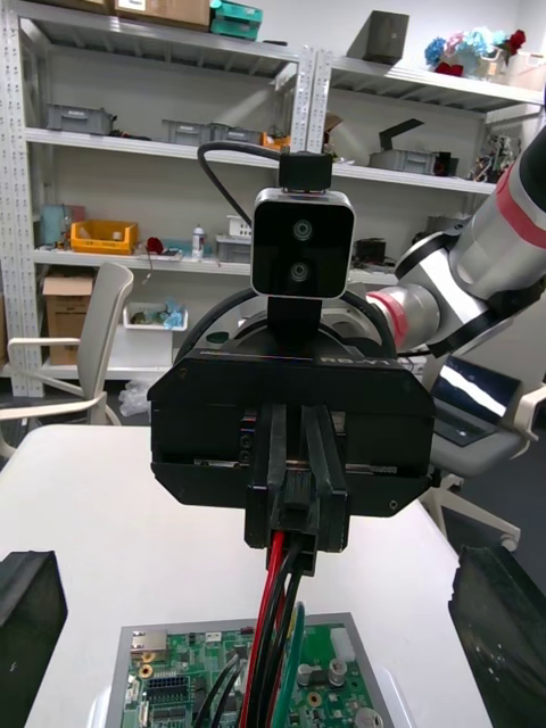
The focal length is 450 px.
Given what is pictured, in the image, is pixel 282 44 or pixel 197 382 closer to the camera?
pixel 197 382

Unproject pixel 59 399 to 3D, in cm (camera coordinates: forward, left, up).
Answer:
(248.3, 117.0, -21.0)

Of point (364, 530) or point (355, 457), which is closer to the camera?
point (355, 457)

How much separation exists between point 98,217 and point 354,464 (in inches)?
118.31

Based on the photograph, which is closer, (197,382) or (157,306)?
(197,382)

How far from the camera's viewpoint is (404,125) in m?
2.720

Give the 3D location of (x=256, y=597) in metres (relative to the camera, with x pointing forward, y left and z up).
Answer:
(0.570, 0.016, -0.303)

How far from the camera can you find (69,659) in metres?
0.469

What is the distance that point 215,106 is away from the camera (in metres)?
2.668

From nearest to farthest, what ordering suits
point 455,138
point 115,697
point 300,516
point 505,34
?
point 300,516 < point 115,697 < point 505,34 < point 455,138

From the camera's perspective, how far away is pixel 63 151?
8.647ft

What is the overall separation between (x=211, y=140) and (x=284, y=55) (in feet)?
1.830

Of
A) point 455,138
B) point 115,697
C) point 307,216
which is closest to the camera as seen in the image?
point 307,216

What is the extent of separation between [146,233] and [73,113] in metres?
0.822

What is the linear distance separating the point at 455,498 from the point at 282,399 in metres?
1.863

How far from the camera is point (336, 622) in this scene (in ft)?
1.254

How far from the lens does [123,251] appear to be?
2.494 metres

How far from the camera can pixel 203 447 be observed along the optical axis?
0.183 metres

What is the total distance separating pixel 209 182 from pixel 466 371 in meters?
1.954

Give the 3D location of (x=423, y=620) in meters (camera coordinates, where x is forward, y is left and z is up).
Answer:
(0.561, -0.196, -0.328)

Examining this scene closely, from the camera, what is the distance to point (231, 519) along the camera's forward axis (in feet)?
2.333

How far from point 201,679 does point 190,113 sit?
2.941m

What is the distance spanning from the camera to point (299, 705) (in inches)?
12.41
